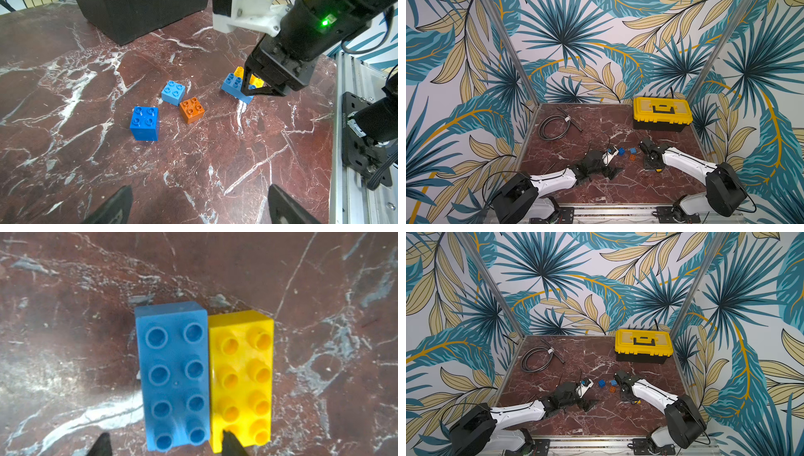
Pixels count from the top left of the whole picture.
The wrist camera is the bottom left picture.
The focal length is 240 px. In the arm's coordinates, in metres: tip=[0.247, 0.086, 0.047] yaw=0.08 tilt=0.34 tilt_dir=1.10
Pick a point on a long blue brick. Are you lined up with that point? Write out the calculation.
Long blue brick: pixel (176, 375)
Spot straight below the gripper: (161, 419)
Gap right in the picture ≈ 0.007 m
Gap up in the picture ≈ 0.019 m
Picture right, in the arm's axes = (cos(yaw), sin(yaw)) = (cos(0.08), sin(0.08)) = (0.997, 0.080)
Picture up, in the arm's axes = (-sin(yaw), cos(yaw)) = (-0.080, 0.997)
Move = gap right × picture right + gap up × picture up = 0.007 × (0.997, 0.080) + 0.019 × (-0.080, 0.997) = (0.005, 0.020) m
Goal = tip + move = (0.247, 0.086) + (0.005, 0.020) = (0.252, 0.106) m
Distance to move = √(0.005² + 0.020²) = 0.021 m
Lined up (within 0.02 m)? 0.021 ≥ 0.02, so no
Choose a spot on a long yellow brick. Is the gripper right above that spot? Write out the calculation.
Long yellow brick: pixel (241, 379)
Spot straight below the gripper: (161, 419)
Gap right in the picture ≈ 0.039 m
Gap up in the picture ≈ 0.014 m
Picture right, in the arm's axes = (cos(yaw), sin(yaw)) = (cos(0.08), sin(0.08)) = (0.997, 0.080)
Picture up, in the arm's axes = (-sin(yaw), cos(yaw)) = (-0.080, 0.997)
Move = gap right × picture right + gap up × picture up = 0.039 × (0.997, 0.080) + 0.014 × (-0.080, 0.997) = (0.038, 0.017) m
Goal = tip + move = (0.247, 0.086) + (0.038, 0.017) = (0.285, 0.103) m
Distance to move = √(0.038² + 0.017²) = 0.042 m
Lined up (within 0.02 m)? 0.042 ≥ 0.02, so no
